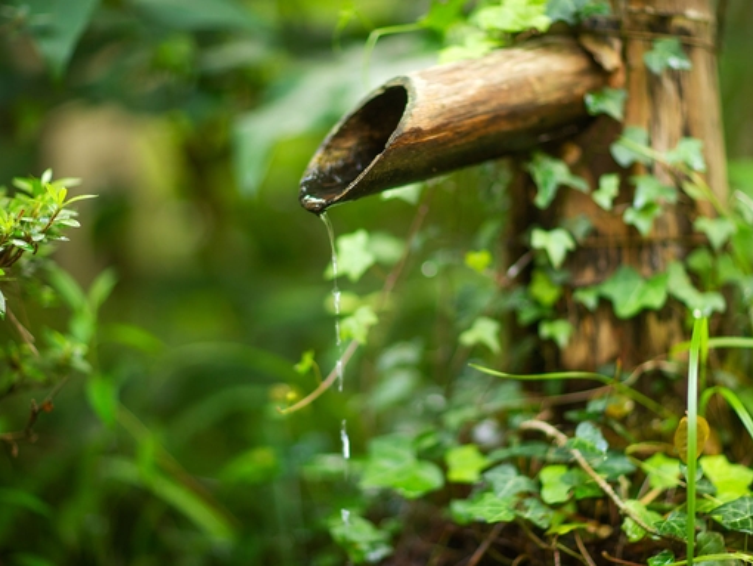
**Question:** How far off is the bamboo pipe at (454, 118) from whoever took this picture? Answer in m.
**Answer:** Roughly 0.559 meters

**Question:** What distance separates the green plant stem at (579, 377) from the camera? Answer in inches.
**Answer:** Roughly 26.5 inches

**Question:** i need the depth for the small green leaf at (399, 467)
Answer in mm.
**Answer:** Roughly 681 millimeters

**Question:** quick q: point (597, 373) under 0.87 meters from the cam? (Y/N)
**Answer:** Y

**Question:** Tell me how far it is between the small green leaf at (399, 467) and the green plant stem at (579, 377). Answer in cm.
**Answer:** Roughly 17.6 centimeters

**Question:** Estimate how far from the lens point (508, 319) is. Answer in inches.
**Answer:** Roughly 29.4 inches

